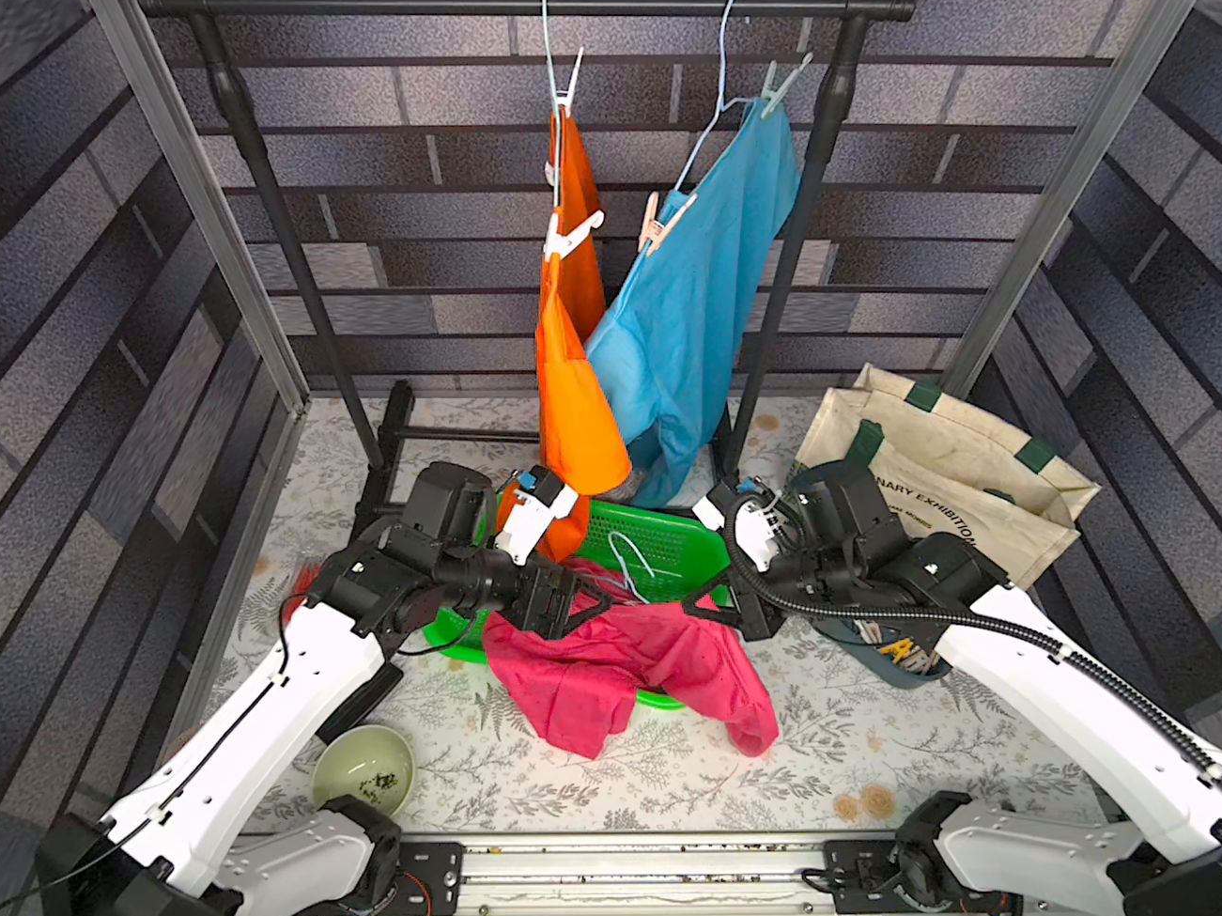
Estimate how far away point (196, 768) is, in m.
0.422
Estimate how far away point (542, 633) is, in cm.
63.5
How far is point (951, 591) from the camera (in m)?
0.507
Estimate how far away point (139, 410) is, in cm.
84.6
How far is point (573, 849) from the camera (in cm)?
79.0
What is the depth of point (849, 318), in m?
1.164
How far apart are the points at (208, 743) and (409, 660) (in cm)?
49.9
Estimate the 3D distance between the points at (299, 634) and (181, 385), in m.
0.606
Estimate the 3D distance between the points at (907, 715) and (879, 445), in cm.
34.9
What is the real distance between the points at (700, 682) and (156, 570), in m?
0.699
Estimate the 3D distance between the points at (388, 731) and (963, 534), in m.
0.754
